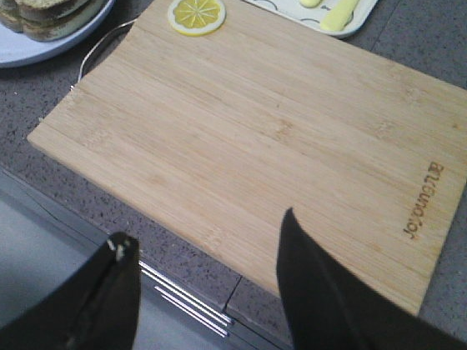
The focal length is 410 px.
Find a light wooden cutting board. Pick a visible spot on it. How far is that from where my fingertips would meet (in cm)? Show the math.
Where the fingertips would meet: at (208, 259), depth: about 11.7 cm
Light wooden cutting board: at (253, 119), depth: about 35.6 cm
Ahead = object depth - fingertip depth = 35.6 - 11.7 = 23.9 cm
Right of the fingertips: about 4.5 cm
Down from the fingertips: about -5.6 cm
Total distance = sqrt(ahead^2 + right^2 + down^2) = sqrt(23.9^2 + 4.5^2 + (-5.6)^2) = 25.0 cm
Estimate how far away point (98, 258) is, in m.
0.10
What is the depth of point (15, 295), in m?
1.14
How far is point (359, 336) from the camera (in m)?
0.06
